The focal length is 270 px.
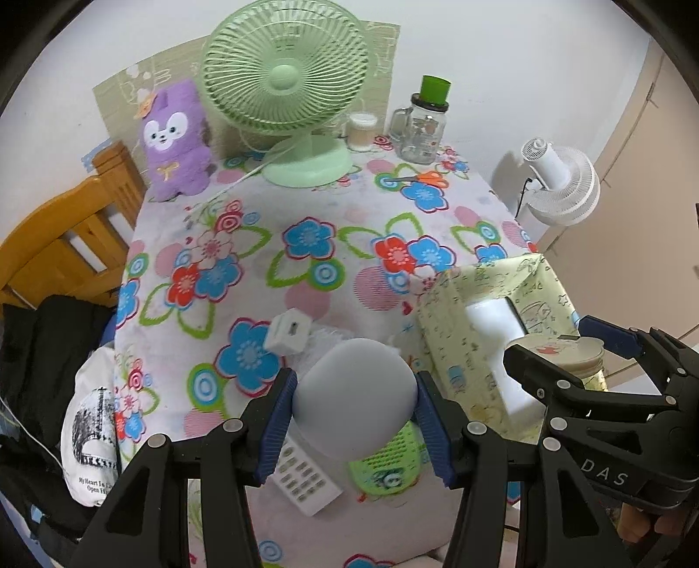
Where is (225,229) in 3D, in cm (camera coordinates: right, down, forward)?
(-19.6, -11.7, 37.1)

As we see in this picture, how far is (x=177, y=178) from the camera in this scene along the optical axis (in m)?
0.364

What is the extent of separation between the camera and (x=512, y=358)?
127 millimetres

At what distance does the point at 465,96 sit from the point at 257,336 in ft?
2.302

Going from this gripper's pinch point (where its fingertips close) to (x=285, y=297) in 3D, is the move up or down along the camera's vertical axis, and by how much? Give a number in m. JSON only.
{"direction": "up", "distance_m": 0.044}

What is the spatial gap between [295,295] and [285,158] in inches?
10.88

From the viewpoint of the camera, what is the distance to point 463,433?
71 millimetres

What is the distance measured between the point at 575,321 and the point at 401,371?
25.9 cm

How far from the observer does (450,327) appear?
23.9cm

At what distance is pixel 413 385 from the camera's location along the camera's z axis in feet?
0.350

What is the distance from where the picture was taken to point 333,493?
8.27 inches

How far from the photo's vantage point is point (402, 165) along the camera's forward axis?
1.565ft

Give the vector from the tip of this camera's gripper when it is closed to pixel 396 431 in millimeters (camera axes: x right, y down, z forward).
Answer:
(19, 19, -25)

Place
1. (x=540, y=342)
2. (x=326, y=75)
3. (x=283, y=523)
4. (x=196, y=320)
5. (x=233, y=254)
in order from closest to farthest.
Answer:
(x=540, y=342), (x=283, y=523), (x=326, y=75), (x=196, y=320), (x=233, y=254)

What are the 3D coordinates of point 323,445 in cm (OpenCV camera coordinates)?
(-1.2, 5.9, 10.3)

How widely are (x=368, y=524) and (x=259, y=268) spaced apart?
336 mm

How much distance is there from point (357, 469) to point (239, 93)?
438 mm

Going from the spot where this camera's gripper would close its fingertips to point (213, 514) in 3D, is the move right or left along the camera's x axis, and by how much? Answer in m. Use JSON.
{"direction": "left", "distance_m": 0.031}

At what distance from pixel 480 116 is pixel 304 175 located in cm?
53.2

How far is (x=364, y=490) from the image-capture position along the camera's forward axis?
8.91 inches

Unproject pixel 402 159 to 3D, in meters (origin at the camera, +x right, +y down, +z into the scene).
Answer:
(0.102, -0.298, 0.487)

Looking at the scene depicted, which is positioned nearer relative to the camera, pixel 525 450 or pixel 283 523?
pixel 525 450

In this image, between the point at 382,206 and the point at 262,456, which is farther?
the point at 382,206

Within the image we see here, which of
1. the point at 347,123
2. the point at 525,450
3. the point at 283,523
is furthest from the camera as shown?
the point at 347,123

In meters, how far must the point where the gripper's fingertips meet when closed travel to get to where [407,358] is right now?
0.181

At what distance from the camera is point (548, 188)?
0.591 m

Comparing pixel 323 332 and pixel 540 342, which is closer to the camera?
pixel 540 342
